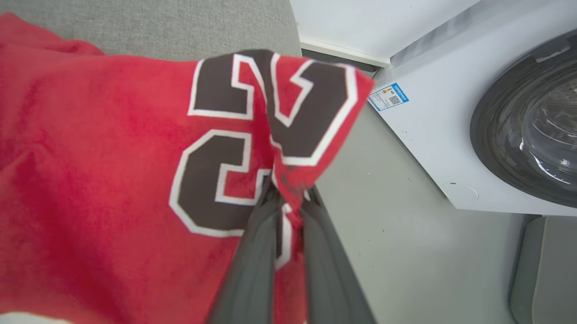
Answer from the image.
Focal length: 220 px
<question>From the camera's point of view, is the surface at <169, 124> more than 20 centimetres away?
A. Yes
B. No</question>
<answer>B</answer>
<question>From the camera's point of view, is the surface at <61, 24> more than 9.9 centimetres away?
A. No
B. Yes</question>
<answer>B</answer>
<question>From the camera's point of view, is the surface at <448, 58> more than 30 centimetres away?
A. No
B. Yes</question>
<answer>B</answer>
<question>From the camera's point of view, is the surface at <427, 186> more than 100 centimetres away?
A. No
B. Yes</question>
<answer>A</answer>
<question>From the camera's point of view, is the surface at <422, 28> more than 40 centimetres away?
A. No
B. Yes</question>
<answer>B</answer>
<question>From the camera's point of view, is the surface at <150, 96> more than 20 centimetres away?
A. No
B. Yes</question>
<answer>A</answer>
